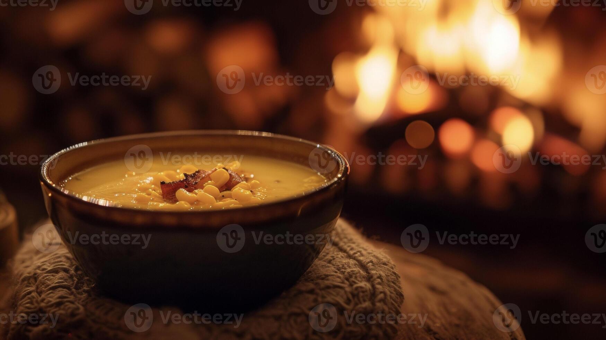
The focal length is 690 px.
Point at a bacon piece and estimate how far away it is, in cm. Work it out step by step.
Position in the image: (196, 183)
Edge pixels: (160, 188), (241, 176)
Apparent span = sqrt((241 - 160)^2 + (188 - 176)^2) = 82 px
Physical span: about 4.4 cm
Distance = focal length * physical span / apparent span = 690 * 4.4 / 82 = 37.0 cm
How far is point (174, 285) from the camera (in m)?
0.32
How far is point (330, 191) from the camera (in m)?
0.34
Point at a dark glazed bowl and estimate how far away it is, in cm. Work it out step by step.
Position in the image: (198, 232)
Edge pixels: (57, 228), (335, 220)
Apparent span = sqrt((335 - 57)^2 + (228 - 220)^2) = 278 px
Physical span: about 13.0 cm
Distance = focal length * physical span / apparent span = 690 * 13.0 / 278 = 32.3 cm
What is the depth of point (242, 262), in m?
0.32
